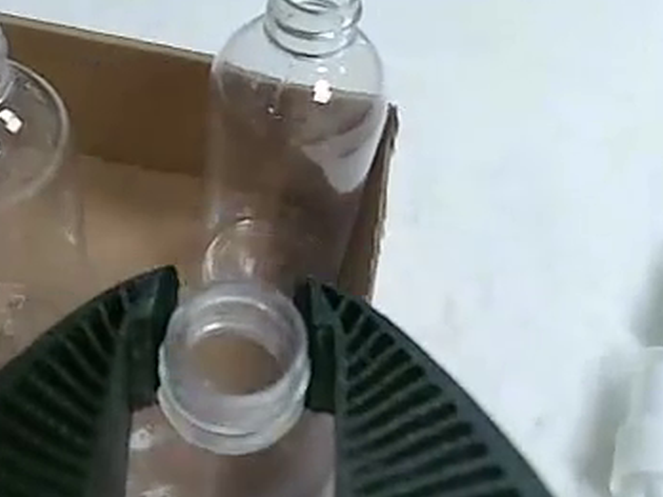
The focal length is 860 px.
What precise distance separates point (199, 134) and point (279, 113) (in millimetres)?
89

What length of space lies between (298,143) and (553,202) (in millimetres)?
146

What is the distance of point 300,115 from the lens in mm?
197

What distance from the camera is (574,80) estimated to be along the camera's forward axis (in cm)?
36.1

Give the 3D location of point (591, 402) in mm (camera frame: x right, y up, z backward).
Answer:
(78, -46, -272)

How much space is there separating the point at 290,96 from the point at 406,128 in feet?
0.463

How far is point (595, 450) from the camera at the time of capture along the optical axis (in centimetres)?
26.3

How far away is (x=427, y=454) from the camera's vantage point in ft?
0.323

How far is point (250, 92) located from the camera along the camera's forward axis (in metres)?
0.202

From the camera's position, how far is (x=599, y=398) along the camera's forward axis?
273mm

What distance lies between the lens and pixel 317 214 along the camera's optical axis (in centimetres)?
22.6

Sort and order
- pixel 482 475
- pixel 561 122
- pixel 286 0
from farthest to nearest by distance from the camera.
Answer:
pixel 561 122, pixel 286 0, pixel 482 475

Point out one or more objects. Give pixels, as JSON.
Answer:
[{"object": "bottle", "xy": [231, 383]}]

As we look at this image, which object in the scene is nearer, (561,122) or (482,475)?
(482,475)

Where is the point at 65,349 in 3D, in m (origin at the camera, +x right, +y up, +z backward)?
(-0.035, -0.013, -0.113)

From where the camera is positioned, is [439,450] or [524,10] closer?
[439,450]

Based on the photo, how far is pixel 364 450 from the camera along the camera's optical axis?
9.9 centimetres
